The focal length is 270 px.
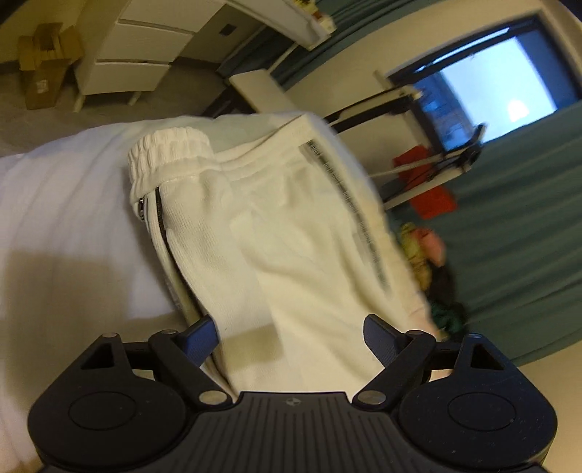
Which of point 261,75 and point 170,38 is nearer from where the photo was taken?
point 170,38

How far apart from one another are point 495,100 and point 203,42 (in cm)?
197.4

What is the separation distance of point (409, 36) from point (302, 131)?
5.632 feet

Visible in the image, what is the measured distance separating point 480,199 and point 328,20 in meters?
1.473

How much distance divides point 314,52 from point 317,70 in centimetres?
15.1

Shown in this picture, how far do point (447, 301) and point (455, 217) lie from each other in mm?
549

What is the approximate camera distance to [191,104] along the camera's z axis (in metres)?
1.281

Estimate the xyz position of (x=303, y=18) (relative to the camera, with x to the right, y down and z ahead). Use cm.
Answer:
(6.1, -116.6, 98.9)

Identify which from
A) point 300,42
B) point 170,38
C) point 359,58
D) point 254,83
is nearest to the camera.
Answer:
point 170,38

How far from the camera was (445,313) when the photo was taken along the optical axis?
132.0 cm

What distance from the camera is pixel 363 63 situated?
4.871ft

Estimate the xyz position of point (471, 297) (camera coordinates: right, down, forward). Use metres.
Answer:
(1.266, 0.329, 1.596)

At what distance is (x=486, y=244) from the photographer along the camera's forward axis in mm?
1441

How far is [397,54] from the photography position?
4.499 feet

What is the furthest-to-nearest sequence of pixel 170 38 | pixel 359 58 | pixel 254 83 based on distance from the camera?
pixel 359 58 → pixel 254 83 → pixel 170 38

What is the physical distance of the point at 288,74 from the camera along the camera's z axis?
1598 millimetres

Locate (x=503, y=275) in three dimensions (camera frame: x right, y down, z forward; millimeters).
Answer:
(1439, 169, 1432)

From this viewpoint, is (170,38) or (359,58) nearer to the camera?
(170,38)

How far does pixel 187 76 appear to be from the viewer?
133.4cm

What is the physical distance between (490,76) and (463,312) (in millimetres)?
1638

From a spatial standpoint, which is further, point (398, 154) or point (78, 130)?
point (398, 154)

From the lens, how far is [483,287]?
1533mm

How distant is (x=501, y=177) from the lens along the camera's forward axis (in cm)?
125.6
